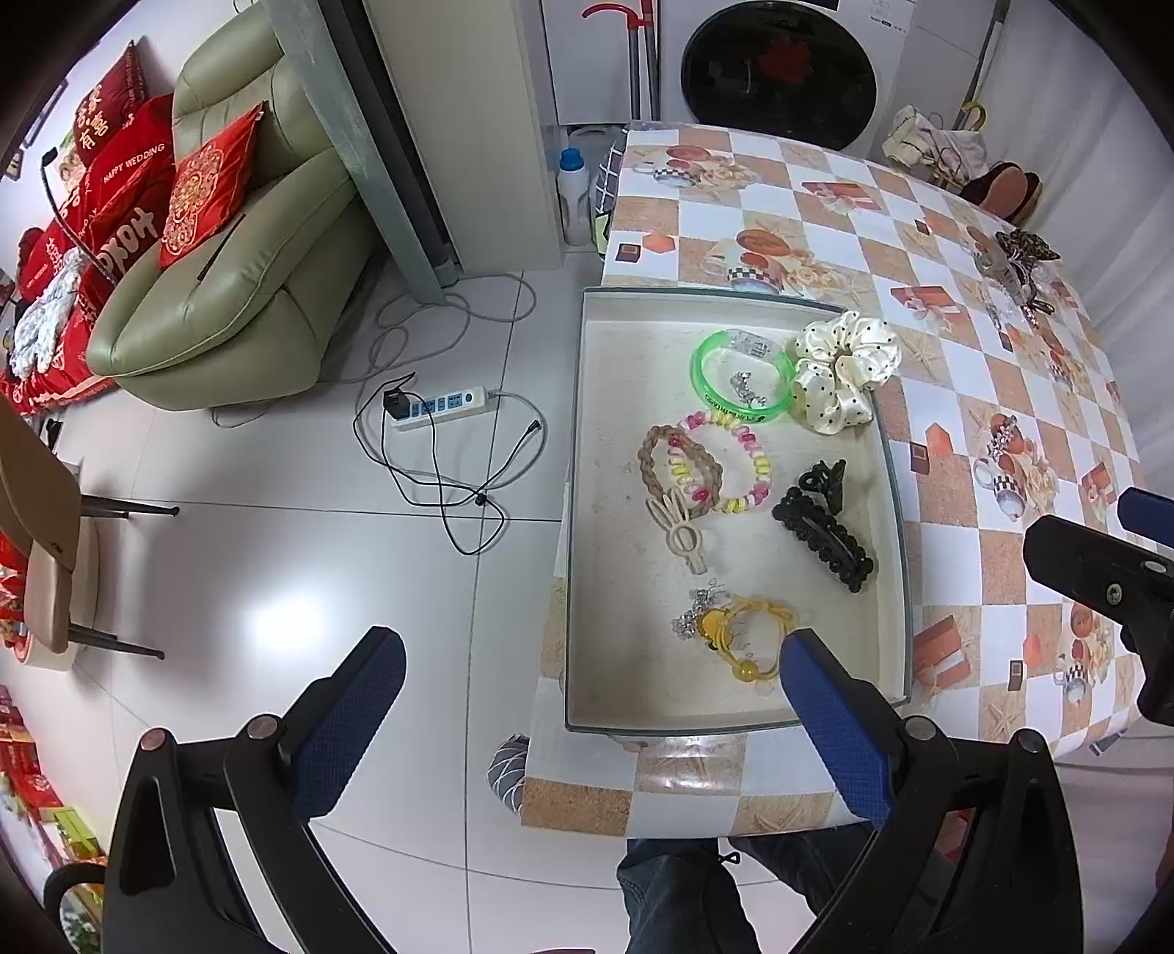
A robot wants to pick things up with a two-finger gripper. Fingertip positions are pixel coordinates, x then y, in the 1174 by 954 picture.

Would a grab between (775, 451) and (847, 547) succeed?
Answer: No

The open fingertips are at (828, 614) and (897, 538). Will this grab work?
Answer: No

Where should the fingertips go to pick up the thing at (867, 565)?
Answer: [[826, 586], [856, 533]]

